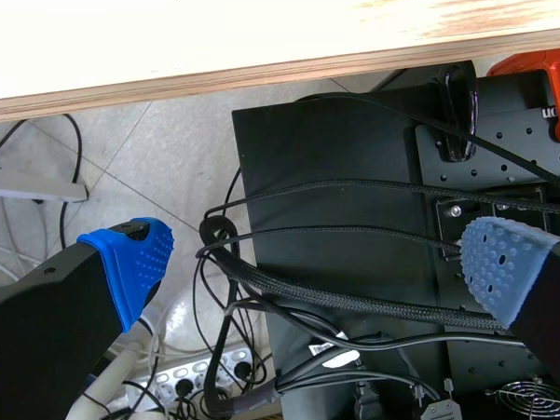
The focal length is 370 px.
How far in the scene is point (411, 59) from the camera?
10.5cm

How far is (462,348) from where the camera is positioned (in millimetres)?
328

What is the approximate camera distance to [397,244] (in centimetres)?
33.1

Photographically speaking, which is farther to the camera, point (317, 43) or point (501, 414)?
point (501, 414)

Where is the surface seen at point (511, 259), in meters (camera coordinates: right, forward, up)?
(0.056, 0.087, -0.012)

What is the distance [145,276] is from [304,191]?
0.765 feet

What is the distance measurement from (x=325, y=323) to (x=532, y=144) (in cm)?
25.0

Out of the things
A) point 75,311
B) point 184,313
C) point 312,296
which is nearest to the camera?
point 75,311

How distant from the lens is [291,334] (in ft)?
1.096

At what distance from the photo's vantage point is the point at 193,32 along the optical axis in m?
0.090

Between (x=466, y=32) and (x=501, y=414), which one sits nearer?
(x=466, y=32)

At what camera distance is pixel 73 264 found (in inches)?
3.05

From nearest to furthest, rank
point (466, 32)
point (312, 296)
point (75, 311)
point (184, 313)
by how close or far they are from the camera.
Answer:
1. point (75, 311)
2. point (466, 32)
3. point (312, 296)
4. point (184, 313)

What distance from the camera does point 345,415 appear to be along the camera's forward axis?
0.325 metres

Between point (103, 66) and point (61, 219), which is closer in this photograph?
point (103, 66)

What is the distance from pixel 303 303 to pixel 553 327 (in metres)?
0.257

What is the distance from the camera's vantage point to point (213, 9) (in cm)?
9.0

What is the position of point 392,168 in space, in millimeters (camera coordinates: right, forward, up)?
(101, 327, 38)

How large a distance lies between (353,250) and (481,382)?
0.176m

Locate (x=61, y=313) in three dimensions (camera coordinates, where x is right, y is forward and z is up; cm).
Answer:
(-4.3, 7.3, -2.1)

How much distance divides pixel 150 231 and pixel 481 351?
0.343 meters

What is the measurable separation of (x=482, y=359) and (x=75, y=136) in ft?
2.881

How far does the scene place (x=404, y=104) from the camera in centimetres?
32.8
